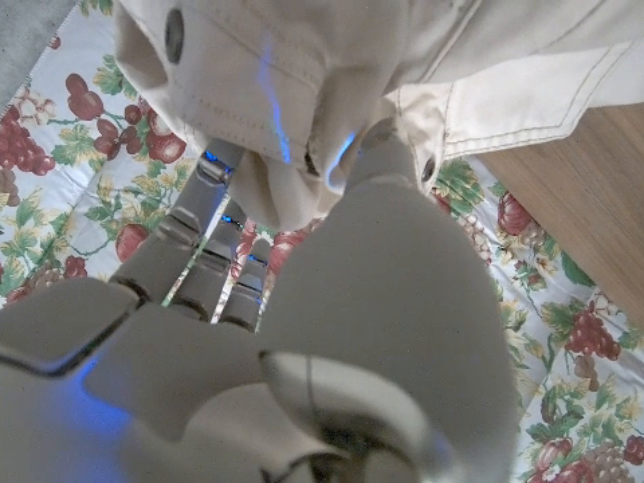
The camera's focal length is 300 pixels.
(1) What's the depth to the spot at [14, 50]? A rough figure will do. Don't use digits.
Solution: Three hundred fifty-three millimetres.
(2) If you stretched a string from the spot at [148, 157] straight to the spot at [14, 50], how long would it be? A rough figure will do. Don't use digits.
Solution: Two hundred fifteen millimetres.
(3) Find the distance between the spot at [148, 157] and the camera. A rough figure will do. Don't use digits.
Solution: Four hundred eleven millimetres.
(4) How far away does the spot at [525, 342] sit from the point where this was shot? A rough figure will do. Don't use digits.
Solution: Five hundred twenty-nine millimetres.
